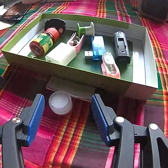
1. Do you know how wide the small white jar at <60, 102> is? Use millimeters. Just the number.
28
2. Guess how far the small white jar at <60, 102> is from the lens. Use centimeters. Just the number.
13.5
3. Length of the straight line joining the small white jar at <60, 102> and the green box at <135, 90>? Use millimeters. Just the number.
92
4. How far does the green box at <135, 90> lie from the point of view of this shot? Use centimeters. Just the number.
12.6
